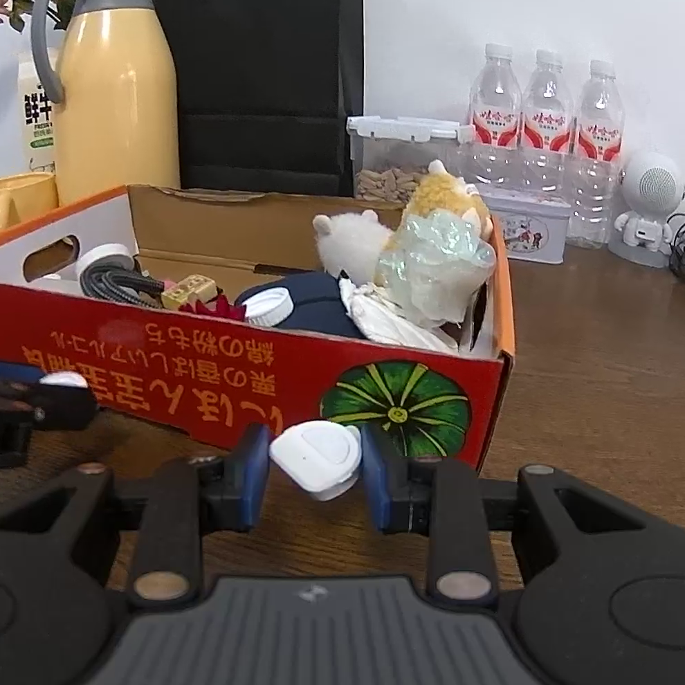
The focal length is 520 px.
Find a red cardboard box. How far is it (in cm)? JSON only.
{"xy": [204, 377], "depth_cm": 21.7}
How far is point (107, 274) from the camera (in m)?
0.297
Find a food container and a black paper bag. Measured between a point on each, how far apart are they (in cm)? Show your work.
Food container: at (392, 149), depth ~ 50.2 cm
Black paper bag: at (266, 30), depth ~ 51.0 cm
Gap across the image ~ 19.9 cm
Depth gap = 51.0 - 50.2 = 0.8 cm
Total distance = sqrt(gap across the image**2 + depth gap**2) = sqrt(19.9**2 + 0.8**2) = 19.9 cm
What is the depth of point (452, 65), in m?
0.568
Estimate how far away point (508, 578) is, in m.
0.152
